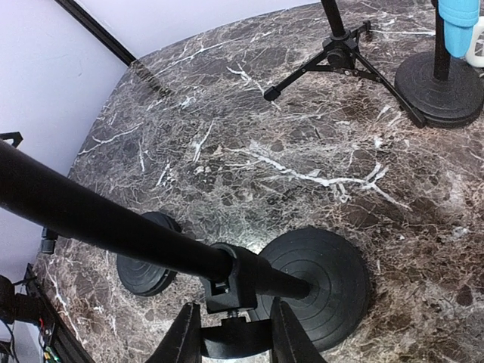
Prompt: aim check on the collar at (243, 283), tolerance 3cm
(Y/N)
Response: Y.

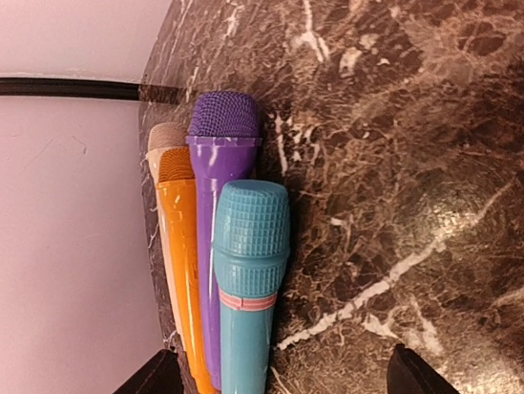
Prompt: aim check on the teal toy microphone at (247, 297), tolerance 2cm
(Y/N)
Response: N.

